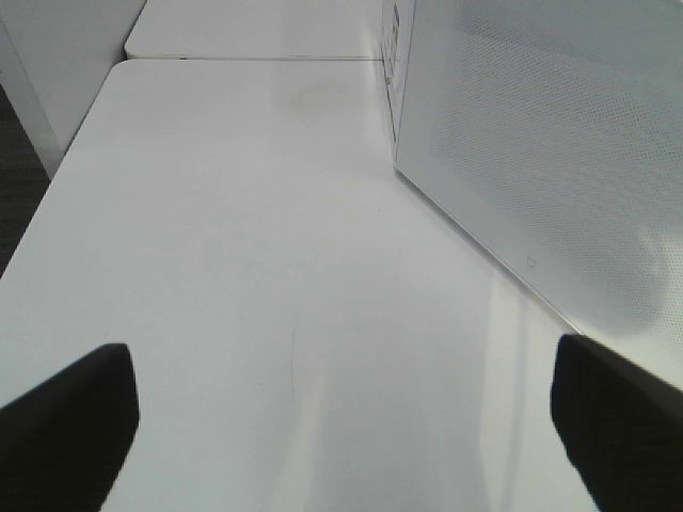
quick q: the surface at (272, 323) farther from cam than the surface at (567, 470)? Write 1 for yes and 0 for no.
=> 1
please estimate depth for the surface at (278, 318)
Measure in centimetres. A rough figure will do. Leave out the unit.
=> 44
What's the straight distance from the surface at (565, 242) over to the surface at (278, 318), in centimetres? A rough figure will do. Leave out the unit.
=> 23
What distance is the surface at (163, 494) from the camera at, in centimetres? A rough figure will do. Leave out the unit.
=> 34
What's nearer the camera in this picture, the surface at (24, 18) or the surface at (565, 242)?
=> surface at (565, 242)
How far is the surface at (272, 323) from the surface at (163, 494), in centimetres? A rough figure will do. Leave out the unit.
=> 14
